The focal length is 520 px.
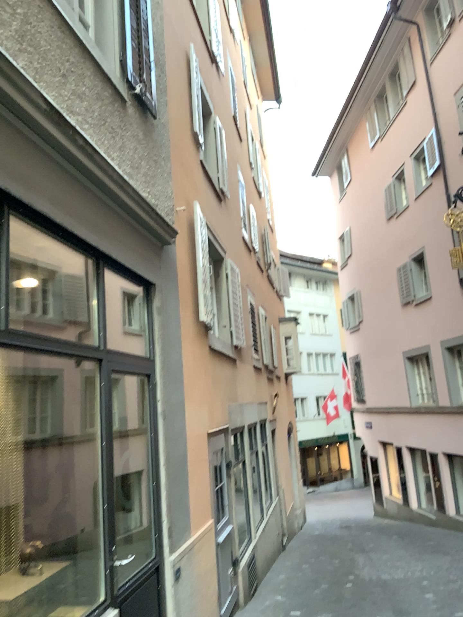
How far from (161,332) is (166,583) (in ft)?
6.71

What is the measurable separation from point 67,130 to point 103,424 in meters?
1.79

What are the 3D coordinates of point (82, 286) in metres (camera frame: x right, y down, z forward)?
(-0.98, -0.13, 3.36)

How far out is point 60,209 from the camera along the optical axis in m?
3.01

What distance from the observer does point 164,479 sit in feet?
14.2

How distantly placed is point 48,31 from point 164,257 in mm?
2120

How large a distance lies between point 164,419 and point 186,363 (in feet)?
1.84

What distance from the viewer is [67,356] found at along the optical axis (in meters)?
2.98

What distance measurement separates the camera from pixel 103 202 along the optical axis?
11.9ft

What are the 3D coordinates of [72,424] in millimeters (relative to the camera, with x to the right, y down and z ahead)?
(-1479, 1086, 4781)

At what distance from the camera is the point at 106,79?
3.89 m

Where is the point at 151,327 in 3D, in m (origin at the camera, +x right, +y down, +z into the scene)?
(-0.72, 0.19, 4.61)

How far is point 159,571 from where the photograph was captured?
4.07 meters

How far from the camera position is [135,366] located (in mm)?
3922

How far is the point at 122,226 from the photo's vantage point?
395 cm

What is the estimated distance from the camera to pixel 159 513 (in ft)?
14.0
